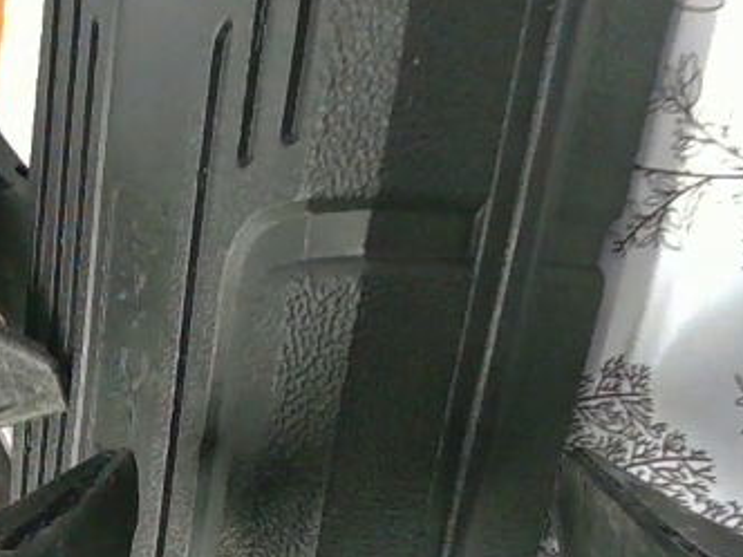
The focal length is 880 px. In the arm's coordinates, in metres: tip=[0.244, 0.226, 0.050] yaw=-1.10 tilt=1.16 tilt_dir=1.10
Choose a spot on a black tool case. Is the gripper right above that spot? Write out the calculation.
Black tool case: at (352, 50)
Spot straight below the gripper: (344, 466)
Offset right in the picture ≈ 0.025 m
Offset up in the picture ≈ 0.060 m
Picture right, in the arm's axes = (cos(yaw), sin(yaw)) = (cos(-1.10), sin(-1.10)) = (0.454, -0.891)
Picture up, in the arm's axes = (-sin(yaw), cos(yaw)) = (0.891, 0.454)
Move = offset right · picture right + offset up · picture up = 0.025 · (0.454, -0.891) + 0.060 · (0.891, 0.454) = (0.065, 0.005) m
Target = tip + move = (0.244, 0.226) + (0.065, 0.005) = (0.309, 0.231) m
Distance to move = √(0.065² + 0.005²) = 0.065 m
Lined up (within 0.02 m)? 0.065 ≥ 0.02, so no
